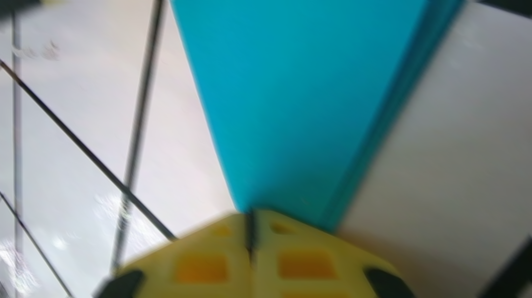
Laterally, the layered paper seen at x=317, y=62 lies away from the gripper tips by thirteen millimetres to the right.
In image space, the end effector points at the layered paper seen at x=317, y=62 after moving up.
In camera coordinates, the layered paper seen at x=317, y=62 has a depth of seventy-four millimetres.
